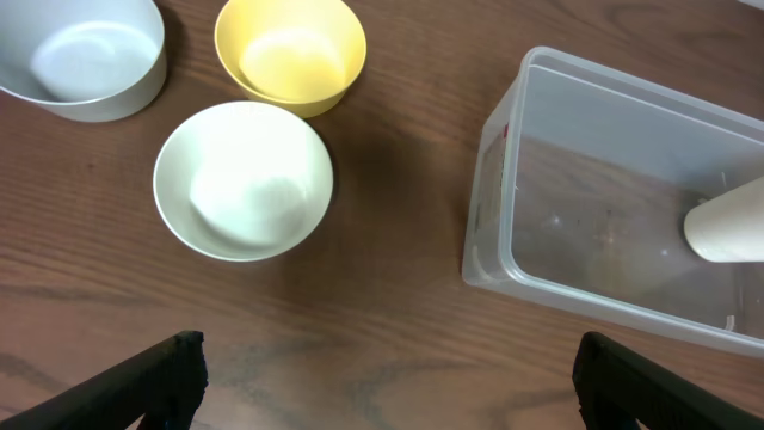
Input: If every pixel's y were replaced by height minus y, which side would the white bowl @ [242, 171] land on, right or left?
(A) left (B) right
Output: A
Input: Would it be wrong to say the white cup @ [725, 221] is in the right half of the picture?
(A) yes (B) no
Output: B
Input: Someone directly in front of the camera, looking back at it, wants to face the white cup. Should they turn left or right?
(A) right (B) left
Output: B
